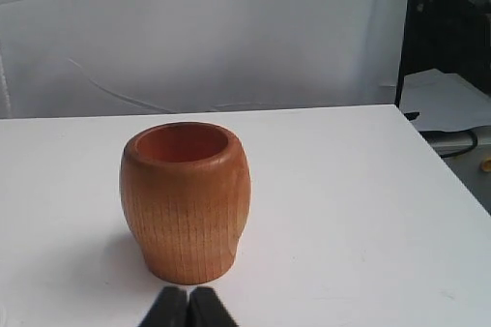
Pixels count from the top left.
* **the mortar @ (187, 202) real width:** 9.9 centimetres.
